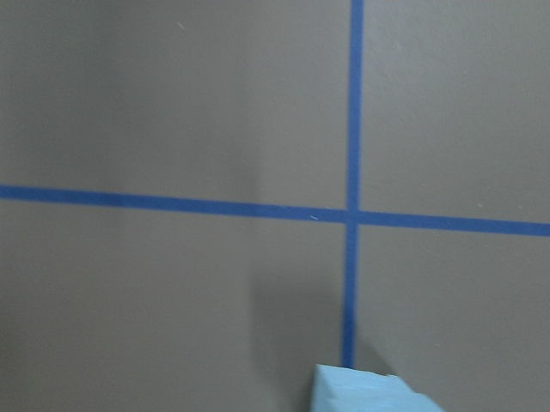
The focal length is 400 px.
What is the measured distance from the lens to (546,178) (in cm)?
30.7

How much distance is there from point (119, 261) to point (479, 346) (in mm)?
275

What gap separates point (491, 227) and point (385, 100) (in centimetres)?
12.5

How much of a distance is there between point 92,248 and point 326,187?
0.174 meters

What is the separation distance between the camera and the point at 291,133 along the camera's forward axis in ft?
0.966

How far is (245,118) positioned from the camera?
0.293m

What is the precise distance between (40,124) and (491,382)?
38.3 centimetres

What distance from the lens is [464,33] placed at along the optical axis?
303mm

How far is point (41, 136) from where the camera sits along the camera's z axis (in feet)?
0.927

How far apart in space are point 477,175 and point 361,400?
18.5cm

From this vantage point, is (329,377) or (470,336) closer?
(329,377)

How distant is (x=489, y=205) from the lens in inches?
11.94

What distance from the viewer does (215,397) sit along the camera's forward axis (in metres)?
0.288

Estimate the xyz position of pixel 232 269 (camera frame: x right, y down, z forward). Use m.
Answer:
(-0.031, 0.045, 0.290)

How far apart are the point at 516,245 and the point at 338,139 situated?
6.29 inches

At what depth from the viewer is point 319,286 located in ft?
0.965

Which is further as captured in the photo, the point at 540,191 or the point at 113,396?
the point at 540,191

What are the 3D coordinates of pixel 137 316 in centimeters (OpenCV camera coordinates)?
(-9.9, 7.8, 28.5)

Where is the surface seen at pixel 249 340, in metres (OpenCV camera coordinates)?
(-0.018, 0.097, 0.290)

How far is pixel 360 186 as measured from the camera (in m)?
0.297

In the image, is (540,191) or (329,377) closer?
(329,377)
